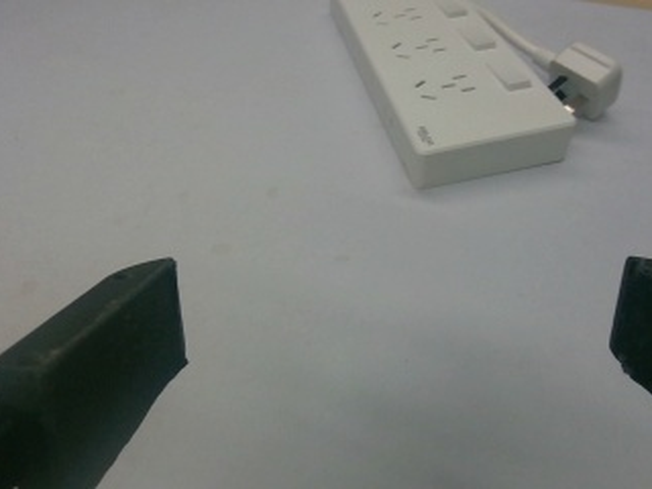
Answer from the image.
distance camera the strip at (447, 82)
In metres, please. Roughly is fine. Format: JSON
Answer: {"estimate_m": 0.25}
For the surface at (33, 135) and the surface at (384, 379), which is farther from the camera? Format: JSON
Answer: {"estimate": "surface at (33, 135)"}
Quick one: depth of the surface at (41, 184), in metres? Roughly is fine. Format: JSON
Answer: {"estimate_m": 0.26}
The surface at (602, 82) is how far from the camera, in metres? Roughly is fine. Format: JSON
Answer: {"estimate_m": 0.23}
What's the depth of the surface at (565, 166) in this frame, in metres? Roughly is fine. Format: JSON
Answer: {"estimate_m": 0.23}
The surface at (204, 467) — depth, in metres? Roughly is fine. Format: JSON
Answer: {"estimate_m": 0.15}
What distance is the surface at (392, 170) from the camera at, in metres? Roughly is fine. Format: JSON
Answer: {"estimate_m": 0.24}
